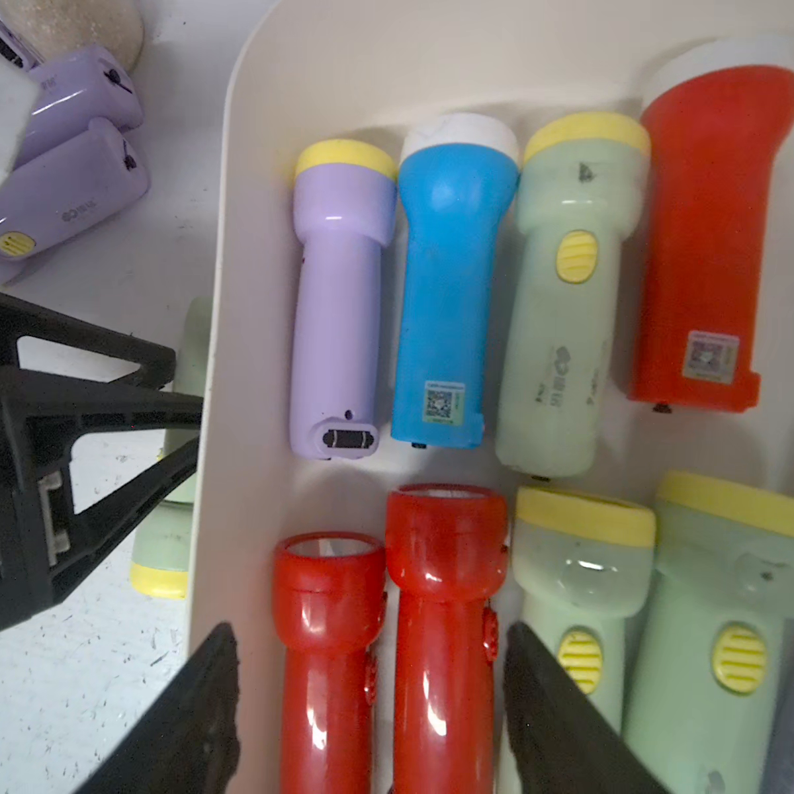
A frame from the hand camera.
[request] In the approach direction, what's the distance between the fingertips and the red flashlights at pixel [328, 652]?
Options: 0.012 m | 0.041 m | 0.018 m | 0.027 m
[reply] 0.041 m
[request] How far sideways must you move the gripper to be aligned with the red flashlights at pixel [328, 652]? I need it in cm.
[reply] Left 1.6 cm.
